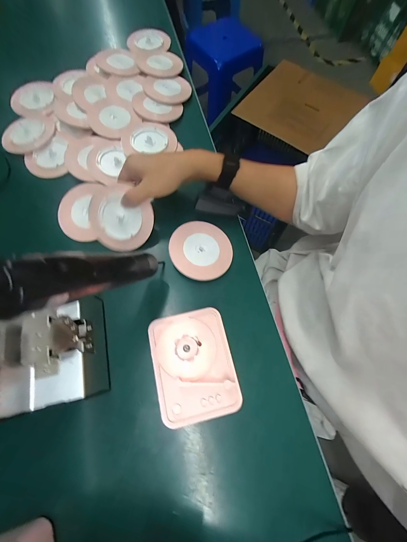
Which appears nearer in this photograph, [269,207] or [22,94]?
[269,207]

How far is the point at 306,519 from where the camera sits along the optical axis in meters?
0.297

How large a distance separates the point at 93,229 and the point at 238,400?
324 millimetres

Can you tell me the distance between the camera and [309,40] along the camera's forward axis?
5.334ft

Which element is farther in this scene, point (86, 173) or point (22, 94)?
point (22, 94)

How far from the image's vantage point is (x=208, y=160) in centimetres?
34.5

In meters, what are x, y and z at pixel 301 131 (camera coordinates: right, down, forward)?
(0.365, -0.521, 0.897)

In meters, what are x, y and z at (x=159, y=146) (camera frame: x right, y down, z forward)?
(-0.083, -0.233, 0.447)

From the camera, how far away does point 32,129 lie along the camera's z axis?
454mm

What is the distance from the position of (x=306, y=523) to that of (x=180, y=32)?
2175 millimetres

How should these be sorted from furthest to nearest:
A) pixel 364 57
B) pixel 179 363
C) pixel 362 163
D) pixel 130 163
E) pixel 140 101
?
1. pixel 364 57
2. pixel 140 101
3. pixel 130 163
4. pixel 179 363
5. pixel 362 163

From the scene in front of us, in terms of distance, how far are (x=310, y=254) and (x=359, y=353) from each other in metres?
0.220

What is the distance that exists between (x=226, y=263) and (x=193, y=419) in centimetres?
21.7

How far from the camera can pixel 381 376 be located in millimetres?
229

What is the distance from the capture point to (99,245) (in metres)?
0.390

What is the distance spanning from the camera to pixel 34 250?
0.386 metres

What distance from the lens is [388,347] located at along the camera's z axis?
0.215m

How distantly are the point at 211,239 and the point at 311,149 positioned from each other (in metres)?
0.767

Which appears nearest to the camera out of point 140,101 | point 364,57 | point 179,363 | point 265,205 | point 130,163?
point 179,363

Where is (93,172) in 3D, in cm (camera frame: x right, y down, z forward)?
(-19.5, -17.4, 42.4)

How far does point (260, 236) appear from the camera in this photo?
3.500 ft

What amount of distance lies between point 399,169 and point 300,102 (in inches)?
42.63

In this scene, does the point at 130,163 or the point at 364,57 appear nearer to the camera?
the point at 130,163
